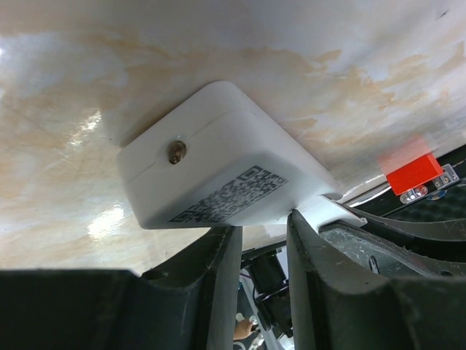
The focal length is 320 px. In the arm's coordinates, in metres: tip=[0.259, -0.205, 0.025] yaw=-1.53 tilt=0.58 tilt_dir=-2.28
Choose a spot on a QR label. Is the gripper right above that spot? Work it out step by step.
QR label: pixel (257, 182)
Going straight down, the gripper lands at: (246, 184)
Error right in the picture: about -0.003 m
Error up in the picture: about 0.069 m
Picture right, in the arm's axes = (cos(yaw), sin(yaw)) = (cos(-1.53), sin(-1.53)) = (0.041, -0.999)
Picture up, in the arm's axes = (-sin(yaw), cos(yaw)) = (0.999, 0.041)
Move = error right * picture right + error up * picture up = -0.003 * (0.041, -0.999) + 0.069 * (0.999, 0.041) = (0.069, 0.006) m
New position = tip + move = (0.259, -0.205) + (0.069, 0.006) = (0.328, -0.199) m
Length of the move = sqrt(0.069^2 + 0.006^2) = 0.069 m
Lined up (within 0.02 m)? 0.069 >= 0.02, so no
